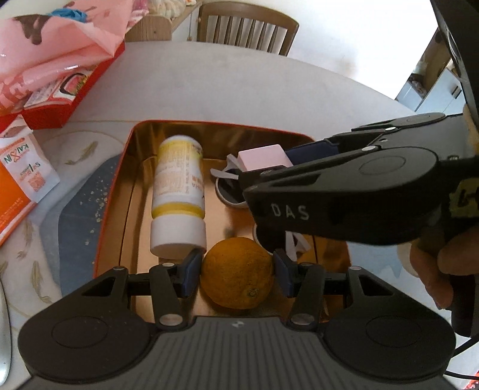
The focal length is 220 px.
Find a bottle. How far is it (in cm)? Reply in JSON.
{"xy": [177, 192], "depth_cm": 17.1}
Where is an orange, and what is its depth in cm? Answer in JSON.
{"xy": [237, 271], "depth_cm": 12.9}
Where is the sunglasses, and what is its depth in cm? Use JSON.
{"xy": [227, 187], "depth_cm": 22.8}
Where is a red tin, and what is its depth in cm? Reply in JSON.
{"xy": [113, 207], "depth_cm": 15.4}
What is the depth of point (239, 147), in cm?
23.9
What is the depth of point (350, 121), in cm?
37.0
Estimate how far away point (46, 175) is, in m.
0.174
